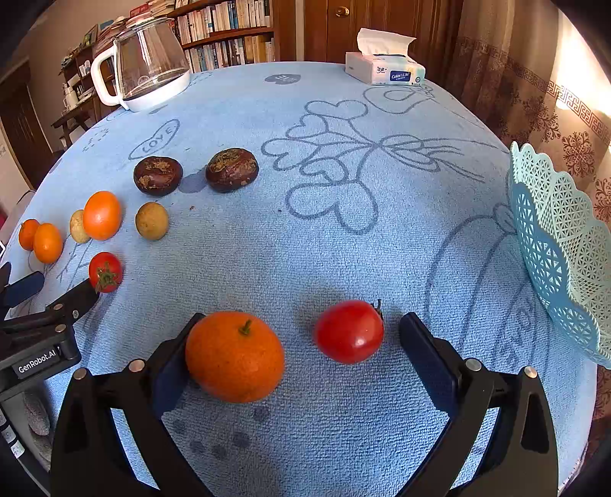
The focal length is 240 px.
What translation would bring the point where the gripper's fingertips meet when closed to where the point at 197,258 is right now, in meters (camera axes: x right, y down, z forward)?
(-0.064, -0.032, 0.001)

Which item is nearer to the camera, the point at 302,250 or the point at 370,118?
the point at 302,250

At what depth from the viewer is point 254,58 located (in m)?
0.902

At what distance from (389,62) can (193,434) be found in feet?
1.597

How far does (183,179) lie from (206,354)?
6.08 inches

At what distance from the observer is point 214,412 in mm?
81

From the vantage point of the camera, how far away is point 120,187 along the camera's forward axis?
0.571 feet

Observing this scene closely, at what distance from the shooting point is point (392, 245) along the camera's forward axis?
13.3cm

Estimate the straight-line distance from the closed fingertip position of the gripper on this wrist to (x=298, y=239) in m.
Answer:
0.043

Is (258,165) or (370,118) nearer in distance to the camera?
(258,165)

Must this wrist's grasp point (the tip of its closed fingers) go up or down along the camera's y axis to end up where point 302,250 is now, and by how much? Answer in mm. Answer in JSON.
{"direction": "up", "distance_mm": 36}

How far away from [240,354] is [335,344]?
0.118 ft

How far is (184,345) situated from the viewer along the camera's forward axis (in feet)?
0.268

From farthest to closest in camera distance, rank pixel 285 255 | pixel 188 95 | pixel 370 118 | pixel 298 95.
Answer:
pixel 188 95, pixel 298 95, pixel 370 118, pixel 285 255

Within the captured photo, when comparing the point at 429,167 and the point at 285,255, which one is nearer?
the point at 285,255

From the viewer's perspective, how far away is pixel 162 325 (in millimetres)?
105

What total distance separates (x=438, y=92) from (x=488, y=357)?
1.484 feet

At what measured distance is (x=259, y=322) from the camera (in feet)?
0.290

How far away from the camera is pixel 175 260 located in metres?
0.129

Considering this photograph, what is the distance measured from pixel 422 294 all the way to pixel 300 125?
0.190m

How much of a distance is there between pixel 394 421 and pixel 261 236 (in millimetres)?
122

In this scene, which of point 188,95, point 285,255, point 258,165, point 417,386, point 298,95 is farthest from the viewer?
point 188,95

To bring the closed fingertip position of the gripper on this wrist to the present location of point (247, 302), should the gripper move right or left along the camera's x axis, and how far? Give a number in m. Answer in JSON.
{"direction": "left", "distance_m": 0.029}

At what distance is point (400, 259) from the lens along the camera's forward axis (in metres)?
0.127

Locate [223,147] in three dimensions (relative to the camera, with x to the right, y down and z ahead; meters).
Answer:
(-0.075, -0.096, 0.196)

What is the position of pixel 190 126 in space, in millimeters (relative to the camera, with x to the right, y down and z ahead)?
(-133, -147, 228)

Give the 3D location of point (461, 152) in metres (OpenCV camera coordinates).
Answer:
(0.172, -0.106, 0.197)
